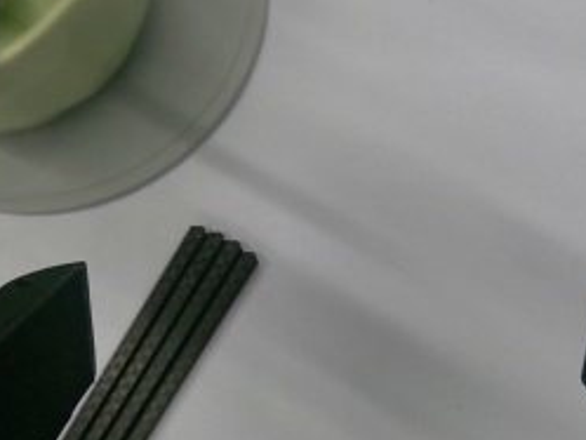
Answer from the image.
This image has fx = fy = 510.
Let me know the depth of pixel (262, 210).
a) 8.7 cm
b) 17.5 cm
b
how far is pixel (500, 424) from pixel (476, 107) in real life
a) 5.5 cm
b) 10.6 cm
b
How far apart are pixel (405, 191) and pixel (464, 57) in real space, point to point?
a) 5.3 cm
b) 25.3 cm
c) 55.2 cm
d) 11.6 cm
a
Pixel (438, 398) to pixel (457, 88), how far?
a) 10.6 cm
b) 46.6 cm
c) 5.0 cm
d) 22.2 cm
a
